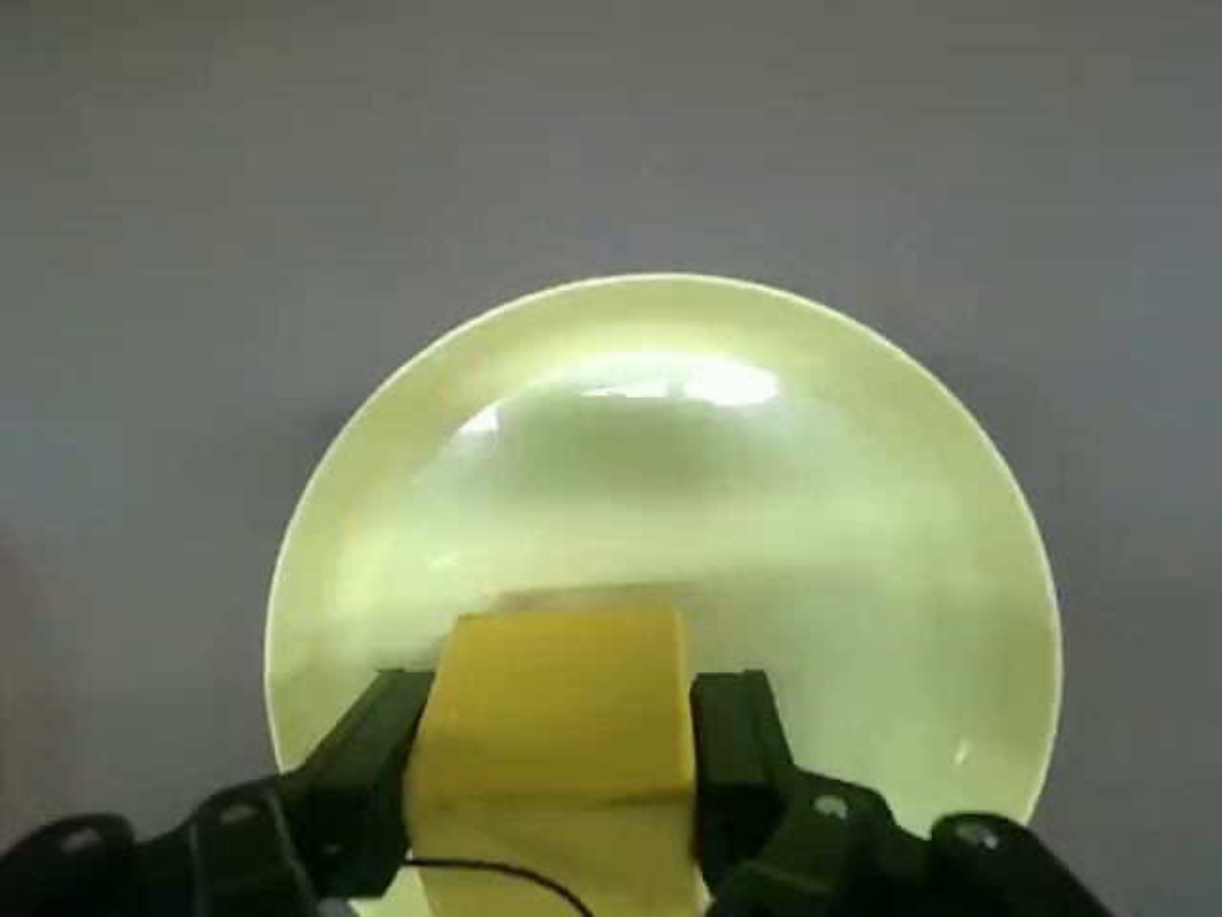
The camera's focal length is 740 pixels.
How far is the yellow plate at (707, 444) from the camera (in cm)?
17.3
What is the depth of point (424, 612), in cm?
18.6
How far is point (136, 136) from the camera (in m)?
0.185
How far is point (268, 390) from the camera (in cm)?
18.9
